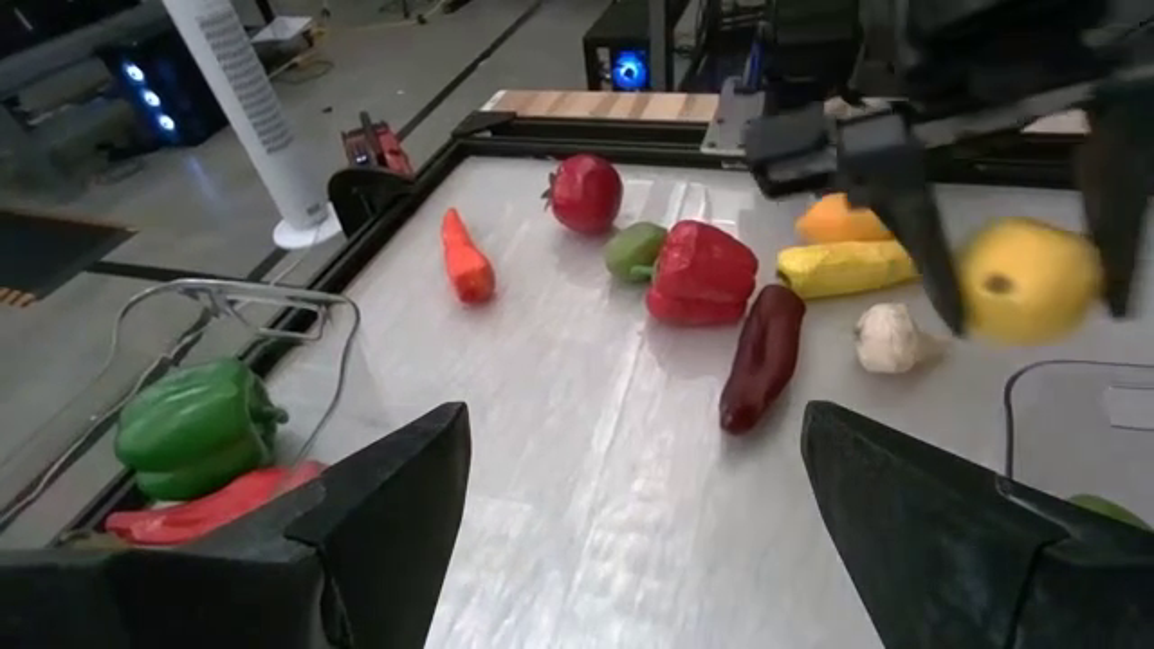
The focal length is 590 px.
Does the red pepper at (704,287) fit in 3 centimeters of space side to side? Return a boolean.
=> False
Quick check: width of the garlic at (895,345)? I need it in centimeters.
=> 4.4 centimeters
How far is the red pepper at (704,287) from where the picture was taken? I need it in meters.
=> 0.410 meters
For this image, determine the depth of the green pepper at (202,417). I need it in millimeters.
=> 341 millimeters
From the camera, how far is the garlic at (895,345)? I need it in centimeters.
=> 36.6 centimeters
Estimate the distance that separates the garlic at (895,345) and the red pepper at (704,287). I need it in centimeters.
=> 12.6 centimeters
